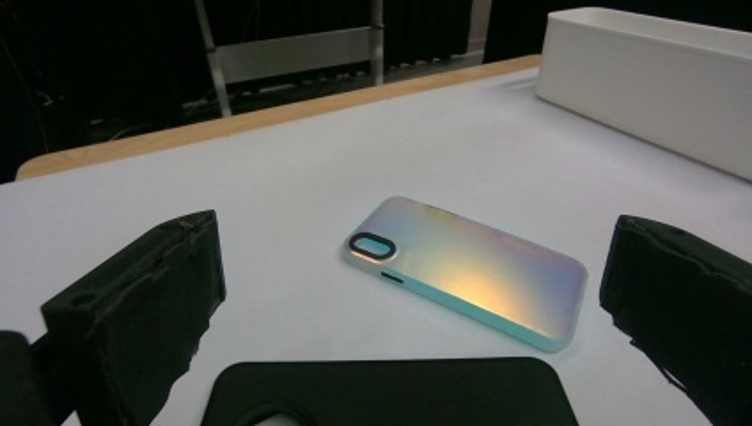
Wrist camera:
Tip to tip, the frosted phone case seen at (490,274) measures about 14.4 centimeters.
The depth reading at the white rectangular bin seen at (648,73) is 36.4 centimeters.
